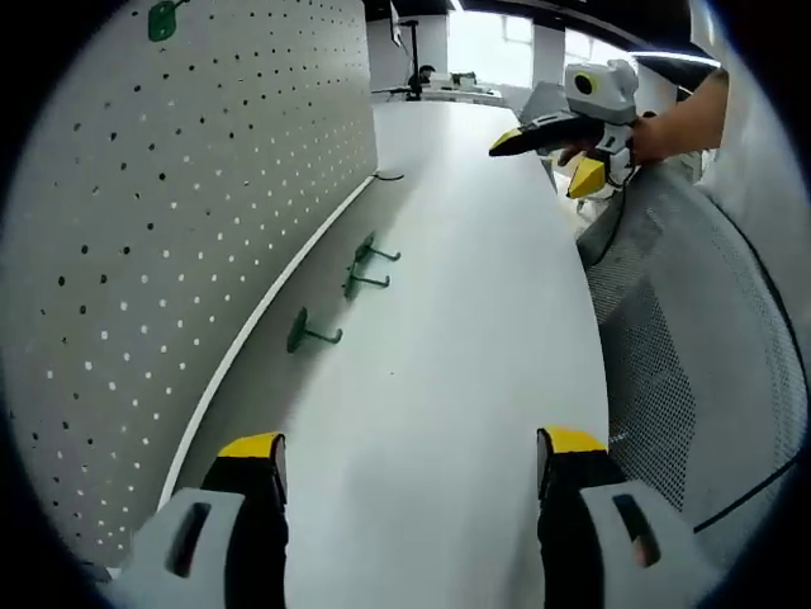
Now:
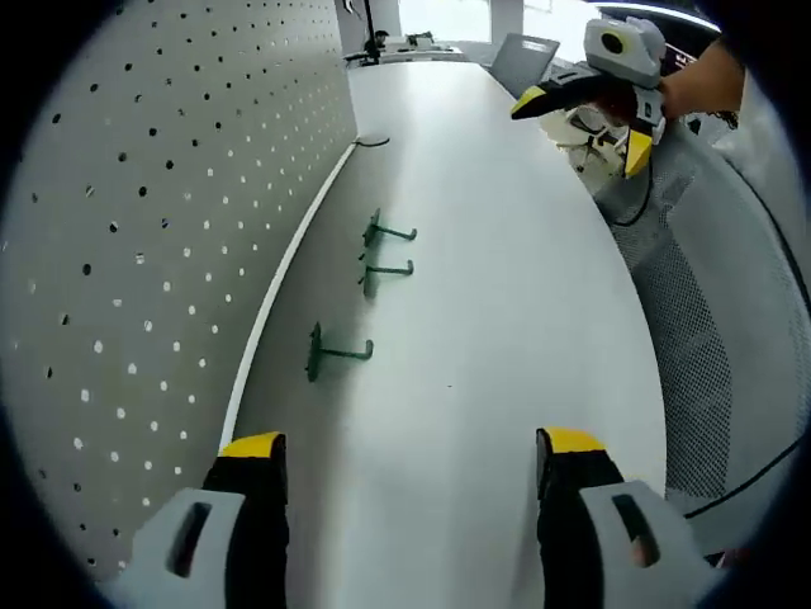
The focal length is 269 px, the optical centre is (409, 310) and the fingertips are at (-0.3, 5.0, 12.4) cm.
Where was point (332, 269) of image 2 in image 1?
[326, 278]
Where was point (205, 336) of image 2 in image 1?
[204, 322]
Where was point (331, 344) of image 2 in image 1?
[312, 327]
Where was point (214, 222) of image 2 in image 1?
[226, 235]
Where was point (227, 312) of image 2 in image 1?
[223, 309]
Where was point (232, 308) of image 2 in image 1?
[228, 307]
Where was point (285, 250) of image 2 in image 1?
[284, 268]
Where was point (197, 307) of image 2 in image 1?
[201, 298]
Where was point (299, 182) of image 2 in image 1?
[316, 203]
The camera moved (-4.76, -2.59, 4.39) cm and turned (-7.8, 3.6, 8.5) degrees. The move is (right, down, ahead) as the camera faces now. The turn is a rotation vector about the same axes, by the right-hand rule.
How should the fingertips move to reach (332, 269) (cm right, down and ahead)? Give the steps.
In image 1: (326, 278)
Lens distortion: small
Corrected for the turn = (326, 278) rotated by (7.8, -3.6, -8.5) degrees = (298, 254)
Parallax in x = 298 - 332 = -34 px
Pixels from centre = 298 - 409 = -111 px
Depth = (focal length * move right - pixels from centre * move ahead) / parallax = (269 * (-4.76) - (-111) * 4.39) / (-34) = (-1280.44 - (-487.29)) / (-34) = -793.15 / (-34) = 23.3 cm
Right of the camera ~ -6.9 cm
Down from the camera ~ -3.7 cm
From the fingertips = (right, down, depth) - fingertips = (-6.9, -3.7, 23.3) - (-0.3, 5.0, 12.4) = (-6.6, -8.7, 10.9) cm
Between the fingers? no
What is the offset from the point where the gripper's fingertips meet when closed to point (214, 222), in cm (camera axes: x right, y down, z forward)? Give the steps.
In image 1: (226, 235)
Lens distortion: too large to triangulate
Estimated depth ~ 14.1 cm
Right of the camera ~ -13.3 cm
Down from the camera ~ -6.0 cm
From the fingertips = (right, down, depth) - fingertips = (-13.3, -6.0, 14.1) - (-0.3, 5.0, 12.4) = (-13.0, -11.0, 1.7) cm
Between the fingers? no
